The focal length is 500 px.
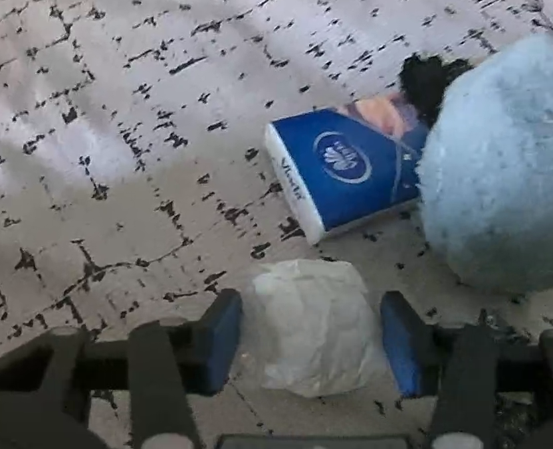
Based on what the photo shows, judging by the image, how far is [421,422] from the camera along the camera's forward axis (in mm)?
173

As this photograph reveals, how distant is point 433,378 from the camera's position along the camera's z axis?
0.10m

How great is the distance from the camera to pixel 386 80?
9.64 inches

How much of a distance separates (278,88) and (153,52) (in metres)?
0.07

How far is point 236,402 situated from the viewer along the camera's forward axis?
0.555 ft

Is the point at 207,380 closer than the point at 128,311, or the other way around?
the point at 207,380

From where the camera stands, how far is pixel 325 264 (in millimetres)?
156

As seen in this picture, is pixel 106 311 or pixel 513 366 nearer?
pixel 513 366

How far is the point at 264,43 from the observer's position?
9.75 inches

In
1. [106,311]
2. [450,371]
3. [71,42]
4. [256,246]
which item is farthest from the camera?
[71,42]

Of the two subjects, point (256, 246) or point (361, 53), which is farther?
point (361, 53)

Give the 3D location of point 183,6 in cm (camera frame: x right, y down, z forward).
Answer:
(-5.3, -11.9, 25.2)

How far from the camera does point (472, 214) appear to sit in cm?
15.8

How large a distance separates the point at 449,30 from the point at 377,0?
44mm

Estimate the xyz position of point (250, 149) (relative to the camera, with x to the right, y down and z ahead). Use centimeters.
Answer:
(-1.2, -3.4, 22.0)

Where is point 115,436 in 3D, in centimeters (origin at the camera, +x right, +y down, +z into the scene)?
(-5.8, 7.6, 16.0)

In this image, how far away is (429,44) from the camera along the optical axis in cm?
24.9

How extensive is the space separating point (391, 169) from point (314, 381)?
95 millimetres

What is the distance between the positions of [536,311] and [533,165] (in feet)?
0.27

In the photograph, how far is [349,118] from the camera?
0.20 metres

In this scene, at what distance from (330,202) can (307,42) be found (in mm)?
108

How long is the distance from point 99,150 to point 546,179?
0.606 feet

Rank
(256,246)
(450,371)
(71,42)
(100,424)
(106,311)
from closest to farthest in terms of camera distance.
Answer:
(450,371) → (100,424) → (106,311) → (256,246) → (71,42)
